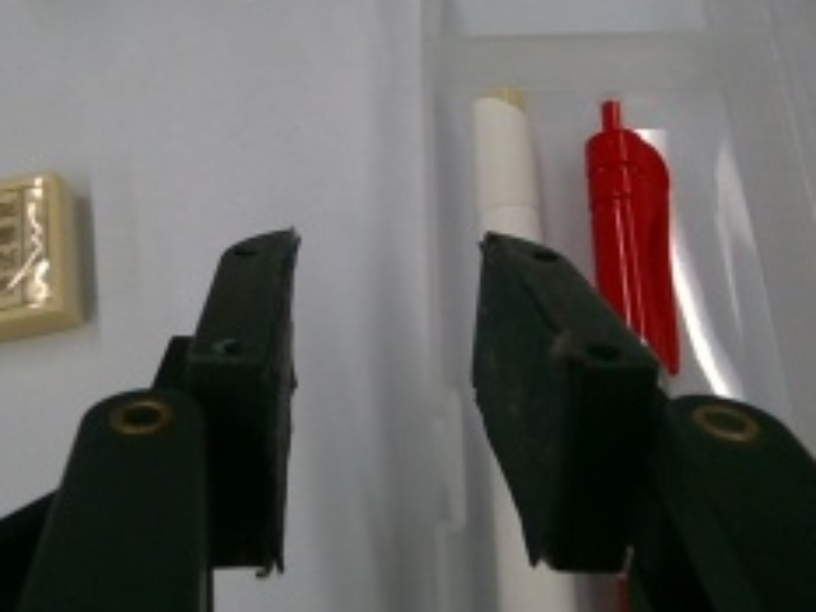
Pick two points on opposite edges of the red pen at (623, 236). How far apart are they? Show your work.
Actual size ~ 1.5 cm
Opposite edges: (594, 239), (670, 233)
Size in pixels = sqrt((670 - 594)**2 + (239 - 233)**2) = 76 px
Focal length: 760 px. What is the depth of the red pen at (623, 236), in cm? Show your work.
Depth = focal length * actual size / size in pixels = 760 * 1.5 / 76 = 15.0 cm
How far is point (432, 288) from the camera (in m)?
0.158
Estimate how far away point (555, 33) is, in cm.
18.2
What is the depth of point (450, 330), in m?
0.156
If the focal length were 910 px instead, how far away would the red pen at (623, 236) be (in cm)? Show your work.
Depth = focal length * actual size / size in pixels = 910 * 1.5 / 76 = 18.0 cm
